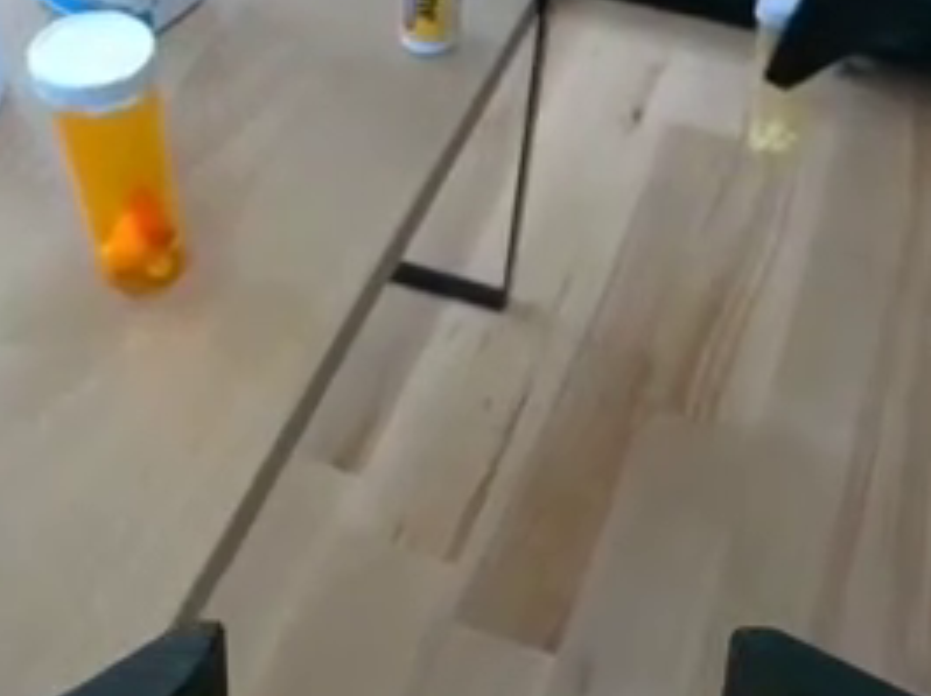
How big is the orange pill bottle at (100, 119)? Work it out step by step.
Actual span ≈ 6.4 cm
Opposite edges: (86, 16), (124, 286)
Span in pixels = √((124 − 86)² + (286 − 16)²) = 273 px
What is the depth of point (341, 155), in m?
0.308
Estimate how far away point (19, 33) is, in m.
0.339
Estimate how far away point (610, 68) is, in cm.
56.8
